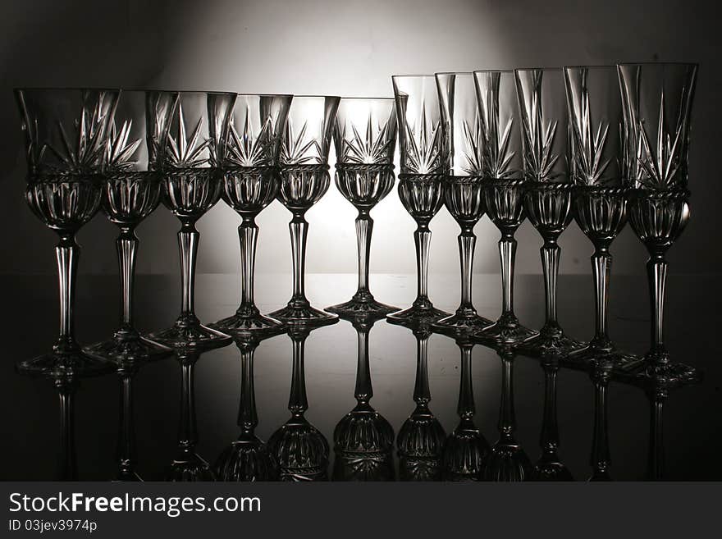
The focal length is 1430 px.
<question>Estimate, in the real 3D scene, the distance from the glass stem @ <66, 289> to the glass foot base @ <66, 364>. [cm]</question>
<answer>Around 5.8 centimetres.</answer>
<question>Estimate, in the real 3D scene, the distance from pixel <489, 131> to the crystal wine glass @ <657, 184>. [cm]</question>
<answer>Around 16.5 centimetres.</answer>
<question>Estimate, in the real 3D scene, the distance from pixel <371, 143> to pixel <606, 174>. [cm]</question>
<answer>Around 27.5 centimetres.</answer>
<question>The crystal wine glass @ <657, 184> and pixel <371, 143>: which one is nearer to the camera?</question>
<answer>That's the crystal wine glass @ <657, 184>.</answer>
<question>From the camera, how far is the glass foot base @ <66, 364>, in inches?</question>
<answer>About 38.2 inches.</answer>
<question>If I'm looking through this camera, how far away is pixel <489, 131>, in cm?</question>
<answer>Estimated at 110.1 centimetres.</answer>
